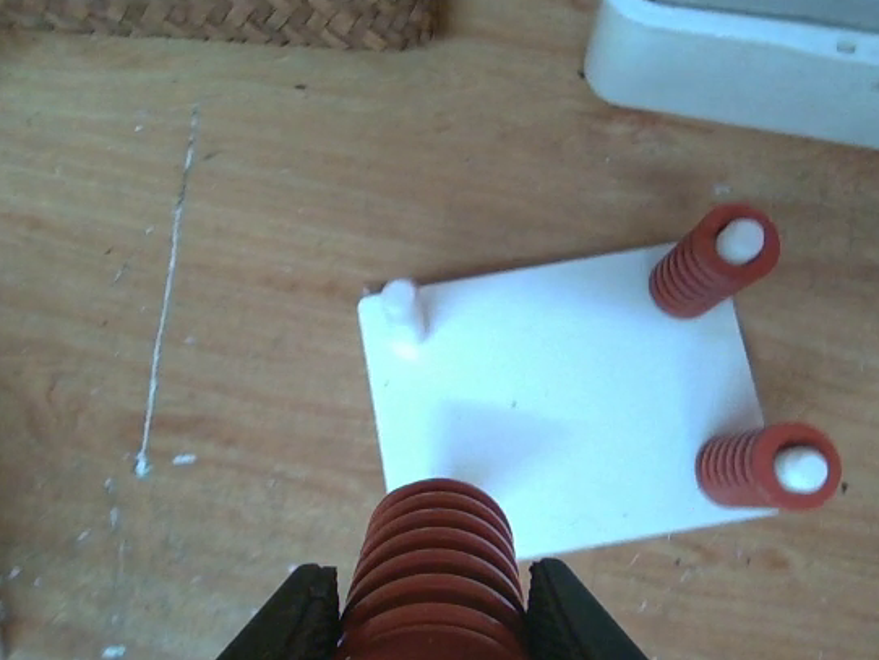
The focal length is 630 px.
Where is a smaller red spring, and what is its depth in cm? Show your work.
Location: (691, 279)
Endpoints: (688, 235), (739, 289)
Apparent span = √((739 − 688)² + (289 − 235)²) = 74 px
Actual span ≈ 2.7 cm
Distance from the camera = focal length × actual span ÷ apparent span = 630 × 2.7 ÷ 74 = 23.0 cm
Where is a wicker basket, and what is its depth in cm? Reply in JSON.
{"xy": [378, 20], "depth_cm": 27.2}
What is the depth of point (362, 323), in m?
0.27
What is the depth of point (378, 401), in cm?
26.6
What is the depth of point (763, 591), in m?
0.27
